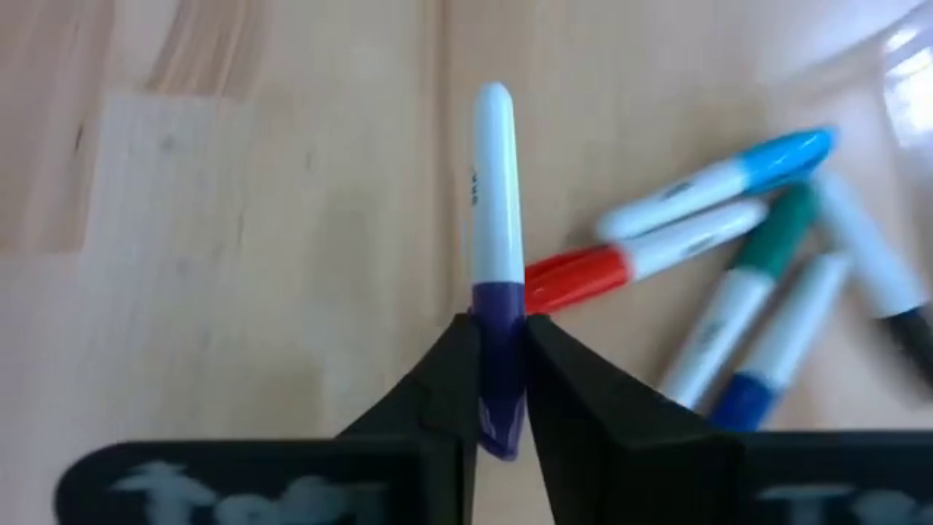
[request] My fingers vs the purple-capped marker at pixel (496, 219): how far apart, left to right in centimetres? Leave out the unit. Count right as positive.
[reply] -0.3
[request] Report the depth value at the purple-capped marker at pixel (496, 219). Give it in centimetres. Leave out the unit.
[reply] 11.1
